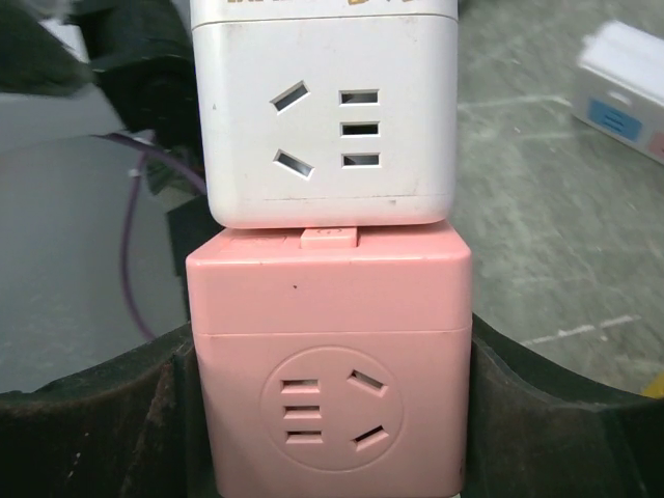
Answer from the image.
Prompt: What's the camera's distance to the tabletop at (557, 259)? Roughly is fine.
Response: I'd estimate 30 cm.

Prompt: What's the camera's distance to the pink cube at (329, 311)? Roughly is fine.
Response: I'd estimate 9 cm.

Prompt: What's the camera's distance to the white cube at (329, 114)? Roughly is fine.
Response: I'd estimate 9 cm.

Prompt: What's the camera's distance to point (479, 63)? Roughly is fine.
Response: I'd estimate 34 cm.

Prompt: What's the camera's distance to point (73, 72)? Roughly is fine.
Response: I'd estimate 17 cm.

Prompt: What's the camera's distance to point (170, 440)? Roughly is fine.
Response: I'd estimate 9 cm.

